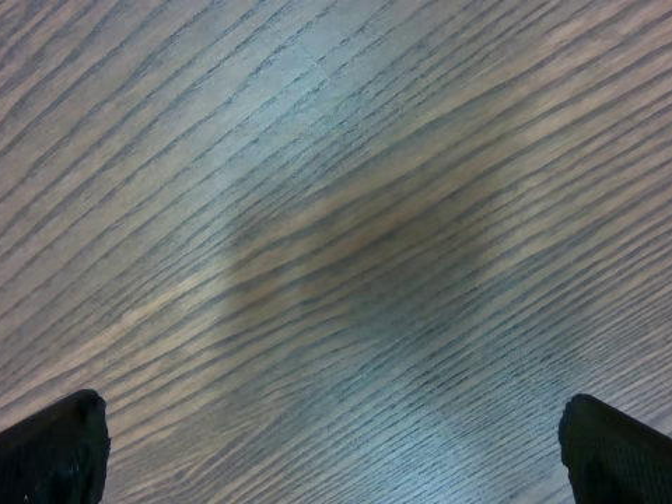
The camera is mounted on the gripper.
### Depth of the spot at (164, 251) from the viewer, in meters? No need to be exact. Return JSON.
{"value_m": 0.19}

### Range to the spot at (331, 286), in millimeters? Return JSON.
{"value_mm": 186}

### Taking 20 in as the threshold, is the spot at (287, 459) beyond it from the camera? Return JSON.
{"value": false}

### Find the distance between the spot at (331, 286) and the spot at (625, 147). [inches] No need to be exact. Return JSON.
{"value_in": 5}

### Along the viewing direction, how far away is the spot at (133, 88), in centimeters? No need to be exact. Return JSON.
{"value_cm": 17}

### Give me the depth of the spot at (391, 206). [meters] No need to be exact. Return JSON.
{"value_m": 0.18}

